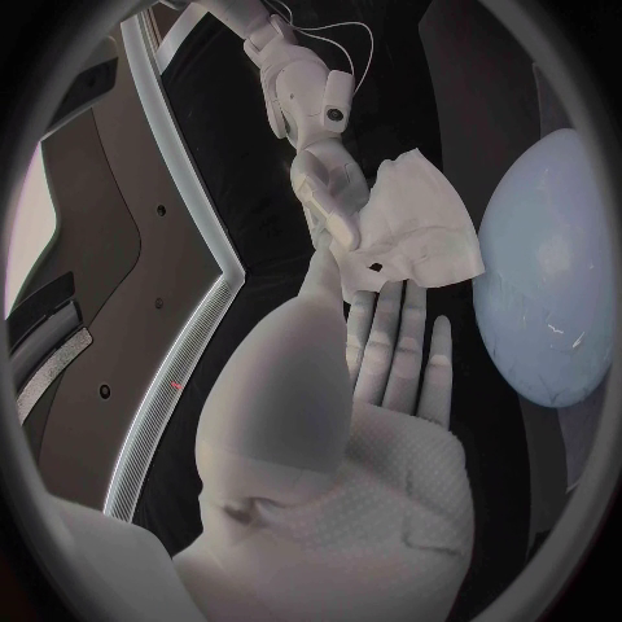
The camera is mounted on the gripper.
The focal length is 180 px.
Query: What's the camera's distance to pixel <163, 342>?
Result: It's 92.5 cm away.
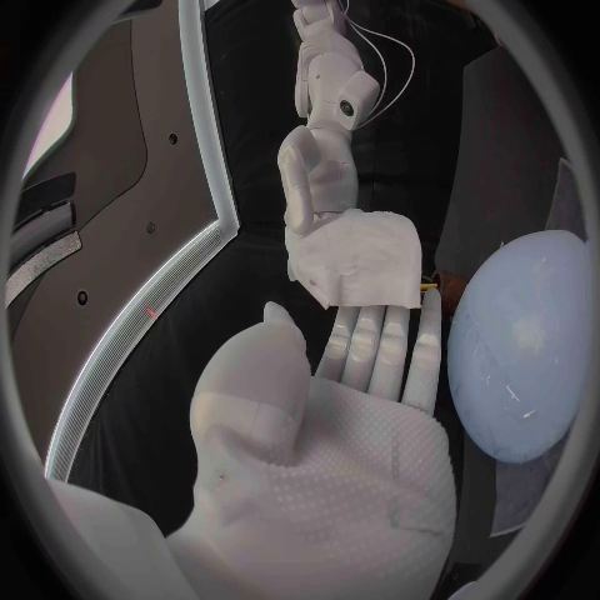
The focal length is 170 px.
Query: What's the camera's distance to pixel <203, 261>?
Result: It's 122.8 cm away.
